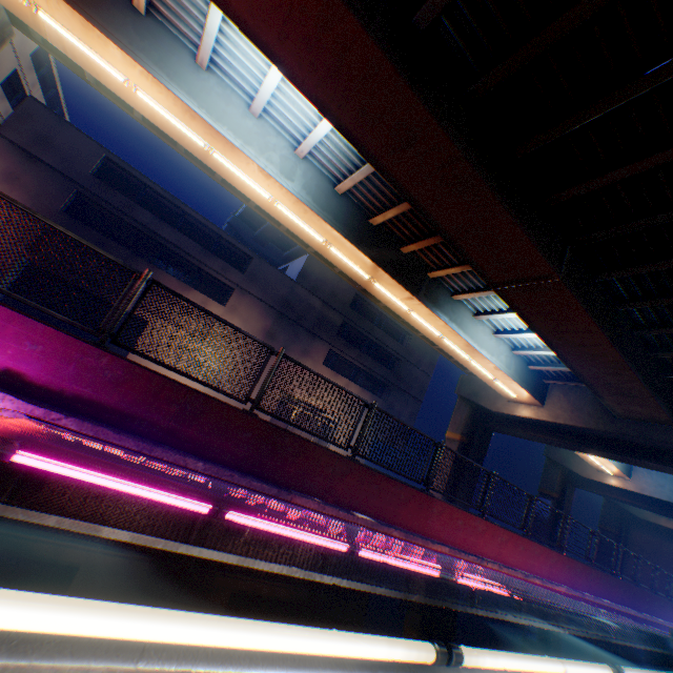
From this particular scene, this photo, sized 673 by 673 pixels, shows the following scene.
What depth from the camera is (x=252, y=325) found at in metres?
26.7

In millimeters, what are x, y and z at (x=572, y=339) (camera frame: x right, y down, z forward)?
(8347, 93, 11898)

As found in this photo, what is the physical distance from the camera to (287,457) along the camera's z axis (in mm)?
5859

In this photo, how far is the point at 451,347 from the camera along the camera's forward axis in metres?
17.1

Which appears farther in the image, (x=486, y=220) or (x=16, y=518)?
(x=486, y=220)

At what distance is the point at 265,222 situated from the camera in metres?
48.1

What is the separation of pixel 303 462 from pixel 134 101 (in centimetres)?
1176

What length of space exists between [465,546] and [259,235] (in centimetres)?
4797

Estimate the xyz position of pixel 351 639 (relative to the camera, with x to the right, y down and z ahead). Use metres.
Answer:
(0.06, 1.26, 1.40)

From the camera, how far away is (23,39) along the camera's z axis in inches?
850

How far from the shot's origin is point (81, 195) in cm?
2125

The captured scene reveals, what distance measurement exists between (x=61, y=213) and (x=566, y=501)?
43542 mm

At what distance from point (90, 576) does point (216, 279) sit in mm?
26589

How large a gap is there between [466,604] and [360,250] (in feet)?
38.0

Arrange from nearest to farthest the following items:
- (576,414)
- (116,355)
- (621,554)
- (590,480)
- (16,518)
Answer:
(16,518), (116,355), (576,414), (590,480), (621,554)

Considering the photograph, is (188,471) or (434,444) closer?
(188,471)

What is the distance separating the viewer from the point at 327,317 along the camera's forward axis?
30328 millimetres

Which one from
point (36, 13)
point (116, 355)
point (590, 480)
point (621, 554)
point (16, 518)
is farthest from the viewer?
point (621, 554)

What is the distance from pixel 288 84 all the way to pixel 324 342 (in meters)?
22.0

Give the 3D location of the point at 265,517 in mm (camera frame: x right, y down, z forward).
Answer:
(-971, 2483, 4605)

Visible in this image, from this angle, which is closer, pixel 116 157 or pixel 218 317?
pixel 218 317

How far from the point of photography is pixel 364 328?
32.5m

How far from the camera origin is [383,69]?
21.0 ft
